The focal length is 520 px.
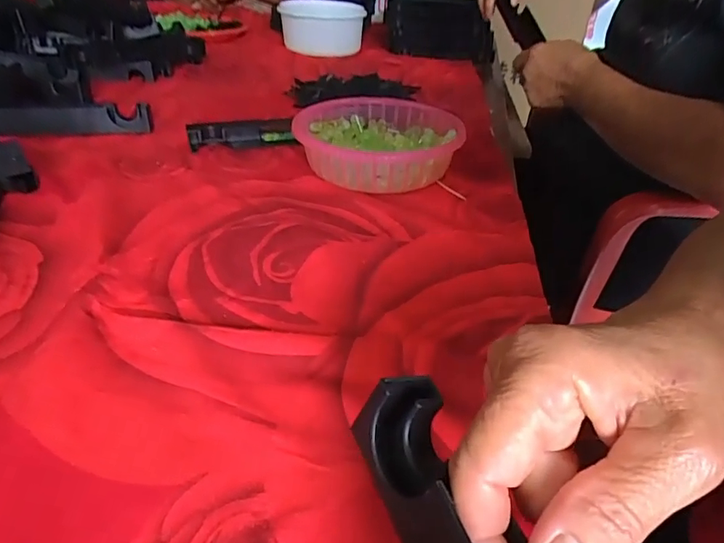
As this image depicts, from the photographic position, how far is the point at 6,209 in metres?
0.444

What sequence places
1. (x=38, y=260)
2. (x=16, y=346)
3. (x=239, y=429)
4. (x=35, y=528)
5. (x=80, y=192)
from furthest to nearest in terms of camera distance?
(x=80, y=192) > (x=38, y=260) > (x=16, y=346) > (x=239, y=429) > (x=35, y=528)

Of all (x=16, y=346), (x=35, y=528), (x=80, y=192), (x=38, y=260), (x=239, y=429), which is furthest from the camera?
(x=80, y=192)

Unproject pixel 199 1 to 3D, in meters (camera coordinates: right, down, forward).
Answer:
(-0.375, -0.630, 1.263)

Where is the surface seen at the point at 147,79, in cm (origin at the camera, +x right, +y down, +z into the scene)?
(-30.9, -27.7, 78.3)

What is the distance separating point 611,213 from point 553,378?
457mm

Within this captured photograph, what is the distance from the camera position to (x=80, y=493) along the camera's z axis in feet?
0.770

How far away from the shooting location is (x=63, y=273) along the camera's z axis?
1.209 feet

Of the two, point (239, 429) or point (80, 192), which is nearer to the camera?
point (239, 429)

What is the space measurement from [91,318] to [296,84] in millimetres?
529

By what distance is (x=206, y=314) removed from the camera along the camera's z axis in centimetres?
34.3

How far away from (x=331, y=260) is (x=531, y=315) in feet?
0.493

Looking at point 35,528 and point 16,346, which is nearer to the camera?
point 35,528

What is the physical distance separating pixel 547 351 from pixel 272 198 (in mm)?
364

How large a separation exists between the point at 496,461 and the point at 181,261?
303 mm

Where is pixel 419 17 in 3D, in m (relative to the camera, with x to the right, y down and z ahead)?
(0.107, -0.463, 0.961)

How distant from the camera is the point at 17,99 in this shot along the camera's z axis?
58.3 centimetres

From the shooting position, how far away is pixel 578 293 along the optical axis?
598 millimetres

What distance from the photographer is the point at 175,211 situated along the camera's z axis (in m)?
0.455

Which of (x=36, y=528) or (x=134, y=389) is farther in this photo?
(x=134, y=389)

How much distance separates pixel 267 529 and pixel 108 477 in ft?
0.265

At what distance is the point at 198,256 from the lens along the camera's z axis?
1.314 feet

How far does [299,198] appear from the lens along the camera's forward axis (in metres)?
0.486
